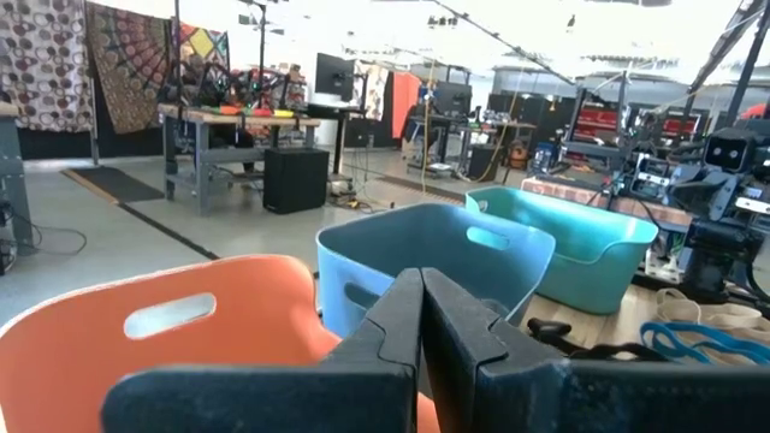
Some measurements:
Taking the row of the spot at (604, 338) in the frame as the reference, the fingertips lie above it.
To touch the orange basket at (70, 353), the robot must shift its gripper 0.194 metres left, 0.093 metres down and 0.086 metres forward.
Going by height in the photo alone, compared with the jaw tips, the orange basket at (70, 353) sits lower.
